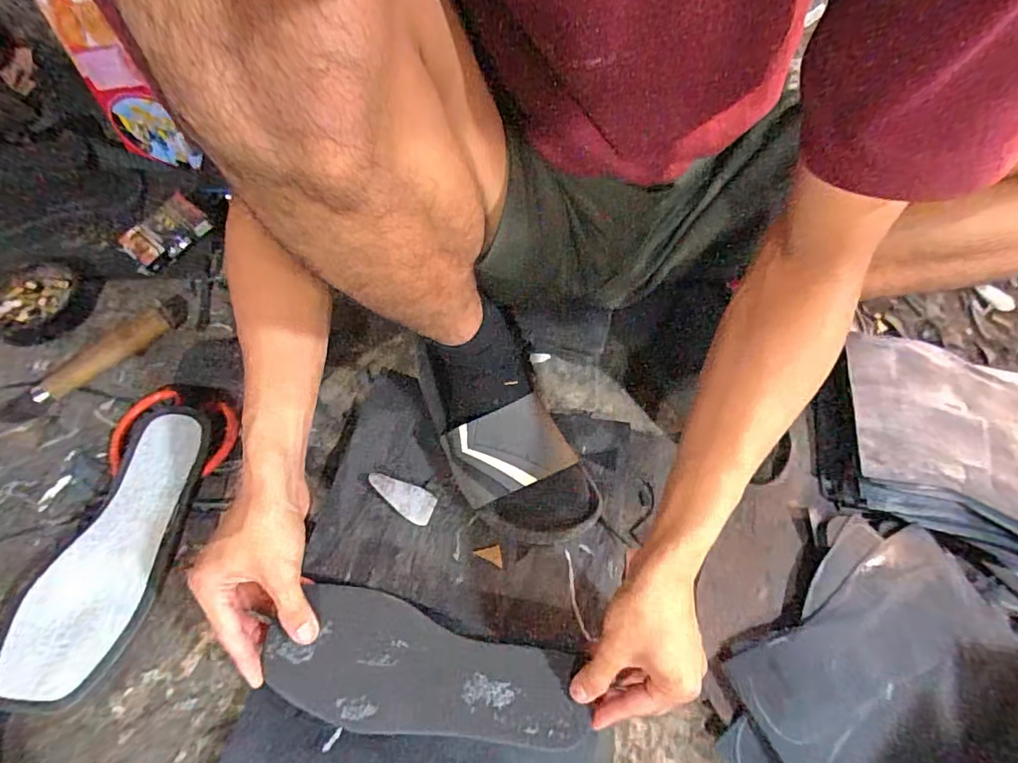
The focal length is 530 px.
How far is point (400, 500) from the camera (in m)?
0.504
